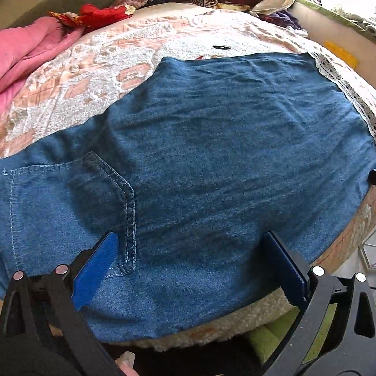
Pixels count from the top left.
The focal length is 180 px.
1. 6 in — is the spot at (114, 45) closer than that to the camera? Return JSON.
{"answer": false}
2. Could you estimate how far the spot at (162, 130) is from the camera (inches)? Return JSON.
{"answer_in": 5.1}
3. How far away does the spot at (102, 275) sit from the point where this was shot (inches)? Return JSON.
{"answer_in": 3.3}
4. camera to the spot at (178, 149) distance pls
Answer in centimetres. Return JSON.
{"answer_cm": 12.7}
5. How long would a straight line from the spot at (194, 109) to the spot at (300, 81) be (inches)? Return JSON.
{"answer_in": 6.1}
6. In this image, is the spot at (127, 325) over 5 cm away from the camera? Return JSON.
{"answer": true}
